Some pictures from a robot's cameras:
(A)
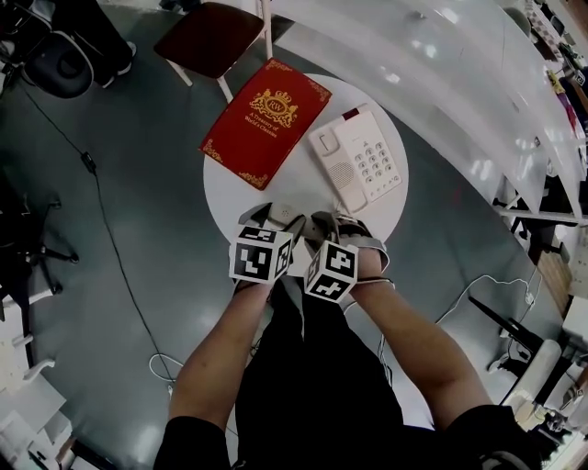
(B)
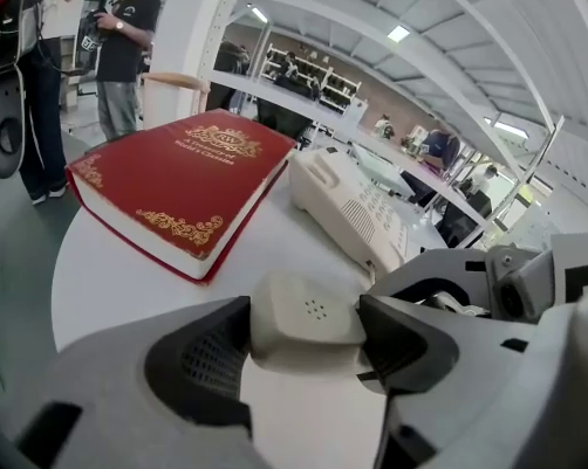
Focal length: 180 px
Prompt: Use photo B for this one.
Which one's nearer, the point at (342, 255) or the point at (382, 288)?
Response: the point at (382, 288)

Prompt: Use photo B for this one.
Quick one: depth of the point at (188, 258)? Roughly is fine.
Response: 106 mm

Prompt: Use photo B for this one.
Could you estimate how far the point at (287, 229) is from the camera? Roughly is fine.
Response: 213 mm

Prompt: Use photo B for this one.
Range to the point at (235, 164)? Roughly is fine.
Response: 176 mm

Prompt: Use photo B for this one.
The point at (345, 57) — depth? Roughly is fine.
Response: 809 mm

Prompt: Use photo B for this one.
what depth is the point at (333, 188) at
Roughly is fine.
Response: 205 mm

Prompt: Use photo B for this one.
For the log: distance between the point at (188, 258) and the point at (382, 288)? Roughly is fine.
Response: 142 mm

